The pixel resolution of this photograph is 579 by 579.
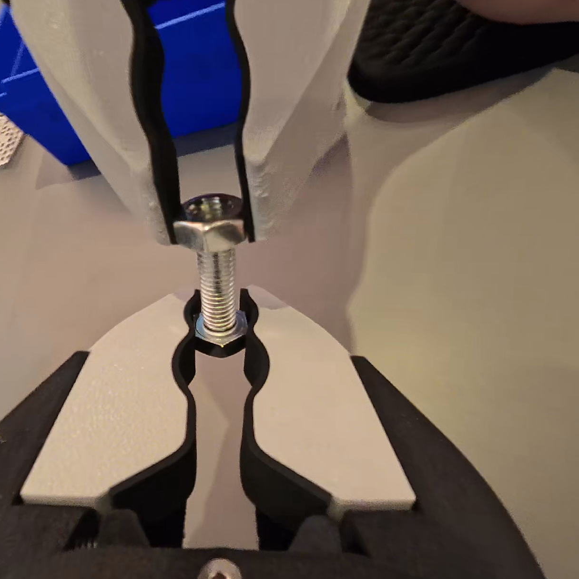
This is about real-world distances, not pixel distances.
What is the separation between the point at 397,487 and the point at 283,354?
39 millimetres

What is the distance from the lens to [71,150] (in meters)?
0.360

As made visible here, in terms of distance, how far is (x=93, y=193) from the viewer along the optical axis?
35.6 cm

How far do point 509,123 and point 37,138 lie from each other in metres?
0.391

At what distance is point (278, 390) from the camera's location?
0.277 feet

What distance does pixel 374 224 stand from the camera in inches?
11.40

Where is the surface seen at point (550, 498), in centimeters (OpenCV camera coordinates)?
(12.4, 10.4, 20.7)

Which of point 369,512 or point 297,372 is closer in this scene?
point 369,512

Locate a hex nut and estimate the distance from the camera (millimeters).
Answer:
(220, 332), 107 millimeters

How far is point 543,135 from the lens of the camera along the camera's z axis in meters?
0.299

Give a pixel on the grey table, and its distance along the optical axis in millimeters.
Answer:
(484, 302), 254 millimeters

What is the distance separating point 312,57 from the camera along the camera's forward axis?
7.3 centimetres

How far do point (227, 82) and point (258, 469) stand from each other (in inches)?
12.53

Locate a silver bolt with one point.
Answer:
(215, 287)

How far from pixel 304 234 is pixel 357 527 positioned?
24.8 centimetres

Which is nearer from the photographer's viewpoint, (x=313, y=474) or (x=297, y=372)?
(x=313, y=474)

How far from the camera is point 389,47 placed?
13.01 inches

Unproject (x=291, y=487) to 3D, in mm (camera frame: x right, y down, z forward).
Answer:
(0, 35, 66)

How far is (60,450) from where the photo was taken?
0.062 m

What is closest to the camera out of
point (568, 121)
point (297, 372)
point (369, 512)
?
point (369, 512)
